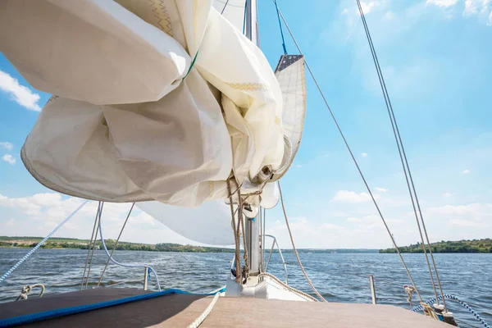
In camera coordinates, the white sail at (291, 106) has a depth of 192.5 cm.
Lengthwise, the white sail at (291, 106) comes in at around 85.0 cm.
